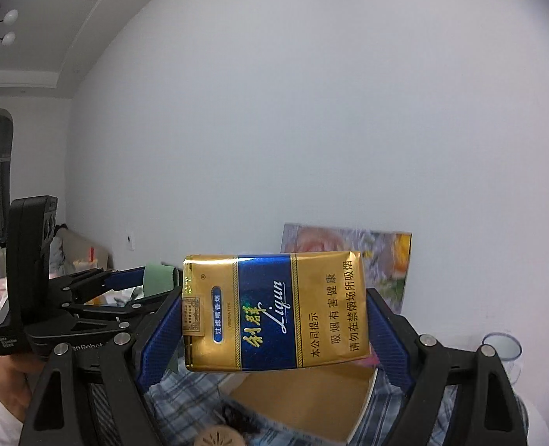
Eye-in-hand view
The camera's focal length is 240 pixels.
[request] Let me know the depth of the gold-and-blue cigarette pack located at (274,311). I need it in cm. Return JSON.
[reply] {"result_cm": 9.8}
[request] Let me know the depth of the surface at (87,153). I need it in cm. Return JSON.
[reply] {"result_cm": 132.8}
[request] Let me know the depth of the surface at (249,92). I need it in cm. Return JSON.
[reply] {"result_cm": 62.4}
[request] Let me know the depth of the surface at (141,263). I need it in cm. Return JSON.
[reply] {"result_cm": 98.0}
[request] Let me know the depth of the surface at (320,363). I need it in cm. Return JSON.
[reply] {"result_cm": 8.9}
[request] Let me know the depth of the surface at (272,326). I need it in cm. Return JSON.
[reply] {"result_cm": 9.5}
